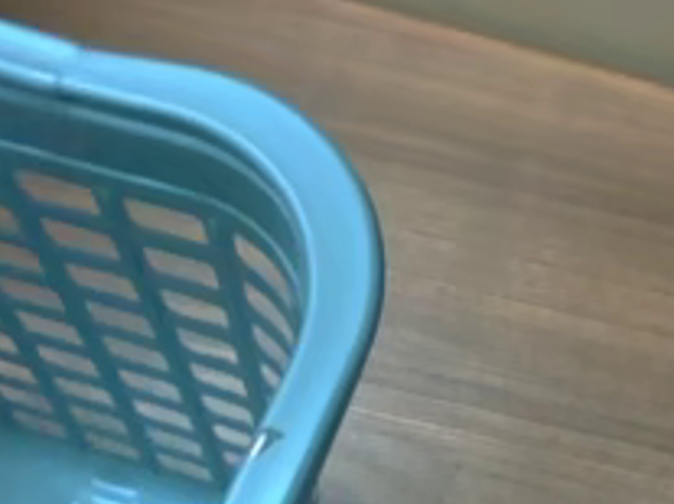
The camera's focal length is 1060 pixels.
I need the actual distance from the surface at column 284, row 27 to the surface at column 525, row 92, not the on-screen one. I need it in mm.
~162 mm

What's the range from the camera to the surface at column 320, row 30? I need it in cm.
~70.8 cm

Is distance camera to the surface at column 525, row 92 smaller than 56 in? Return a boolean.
true

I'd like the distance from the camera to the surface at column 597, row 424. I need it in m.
~0.529 m

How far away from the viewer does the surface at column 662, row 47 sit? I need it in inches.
~25.4 in

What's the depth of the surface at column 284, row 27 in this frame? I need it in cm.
~71.3 cm

